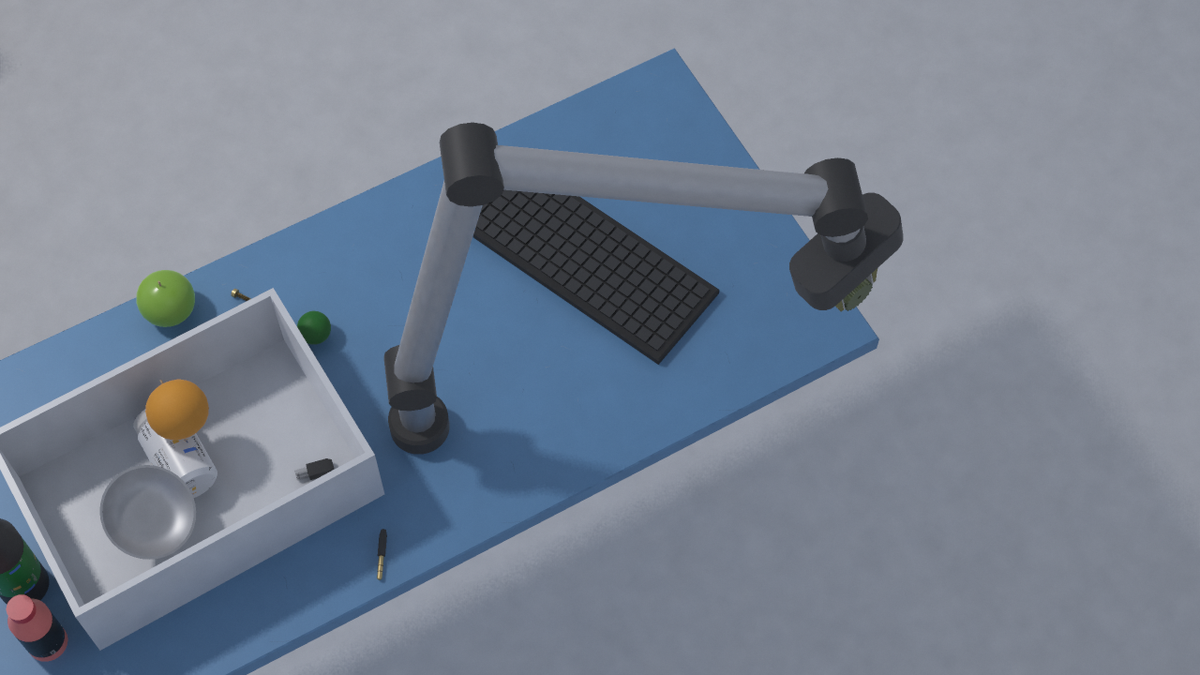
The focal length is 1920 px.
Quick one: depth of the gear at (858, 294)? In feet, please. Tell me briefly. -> 7ft, roughly.
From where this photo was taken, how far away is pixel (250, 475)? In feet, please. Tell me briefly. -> Roughly 8ft.
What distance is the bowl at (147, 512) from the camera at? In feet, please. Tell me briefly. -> 7ft.
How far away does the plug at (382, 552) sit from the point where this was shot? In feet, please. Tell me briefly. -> Looks like 8ft.
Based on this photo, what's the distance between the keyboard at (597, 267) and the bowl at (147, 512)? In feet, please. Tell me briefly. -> 2ft
